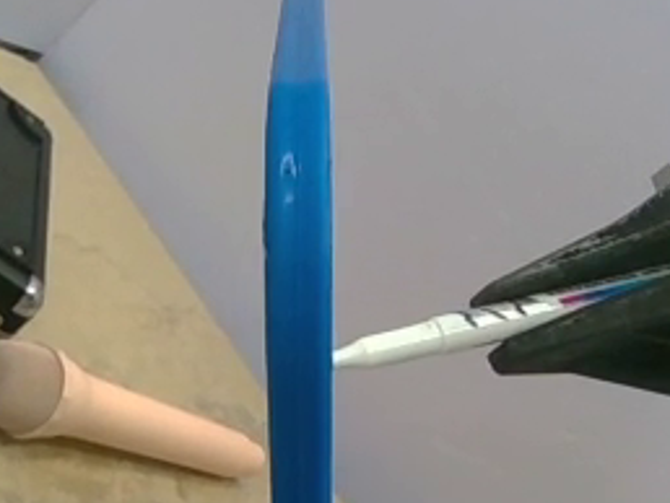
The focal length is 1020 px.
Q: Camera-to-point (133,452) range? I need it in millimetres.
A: Estimated at 596mm.
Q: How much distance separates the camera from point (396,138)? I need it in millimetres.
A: Maybe 857mm.
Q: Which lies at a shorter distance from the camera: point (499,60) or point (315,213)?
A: That's point (315,213).
